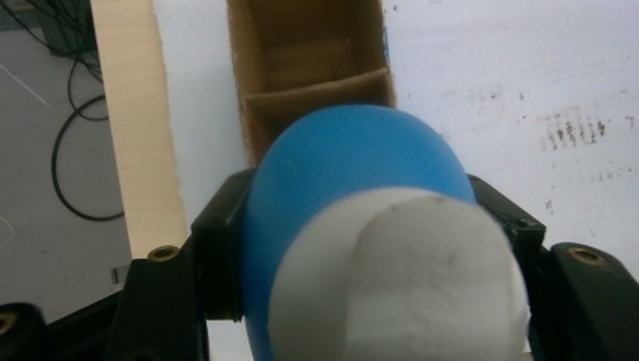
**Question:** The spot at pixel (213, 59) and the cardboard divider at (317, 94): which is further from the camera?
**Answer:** the spot at pixel (213, 59)

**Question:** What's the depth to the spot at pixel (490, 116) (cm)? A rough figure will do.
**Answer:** 37 cm

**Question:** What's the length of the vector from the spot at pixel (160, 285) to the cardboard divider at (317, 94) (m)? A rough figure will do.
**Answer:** 0.18 m

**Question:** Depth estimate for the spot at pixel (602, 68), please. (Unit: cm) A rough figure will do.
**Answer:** 36 cm

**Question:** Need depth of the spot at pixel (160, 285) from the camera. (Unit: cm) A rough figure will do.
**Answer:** 6 cm

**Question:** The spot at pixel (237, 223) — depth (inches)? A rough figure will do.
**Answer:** 3 in

